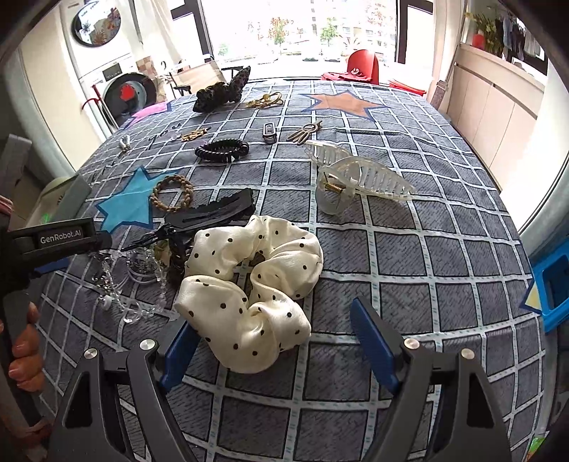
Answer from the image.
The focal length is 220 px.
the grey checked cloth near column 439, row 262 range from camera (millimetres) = 127
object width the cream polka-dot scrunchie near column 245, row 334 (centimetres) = 5.4
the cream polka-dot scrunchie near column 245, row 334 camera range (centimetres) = 9.0
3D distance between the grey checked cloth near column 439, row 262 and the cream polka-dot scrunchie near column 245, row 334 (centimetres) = 13.9
